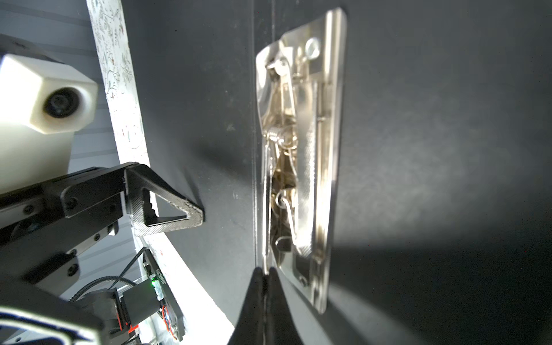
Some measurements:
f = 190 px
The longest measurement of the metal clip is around 11 cm.
